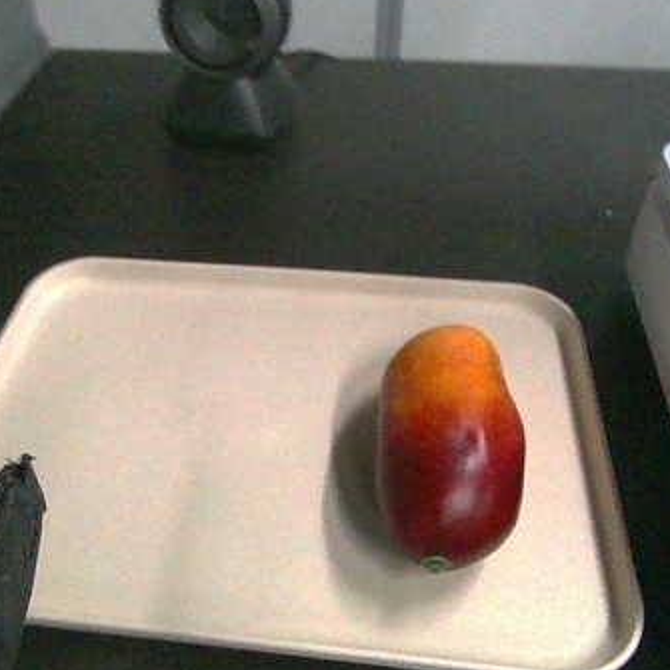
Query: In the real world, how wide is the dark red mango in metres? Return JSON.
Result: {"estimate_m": 0.058}
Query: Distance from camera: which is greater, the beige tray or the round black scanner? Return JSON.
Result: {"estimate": "round black scanner"}
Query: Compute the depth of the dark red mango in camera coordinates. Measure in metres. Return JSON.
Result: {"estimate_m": 0.306}
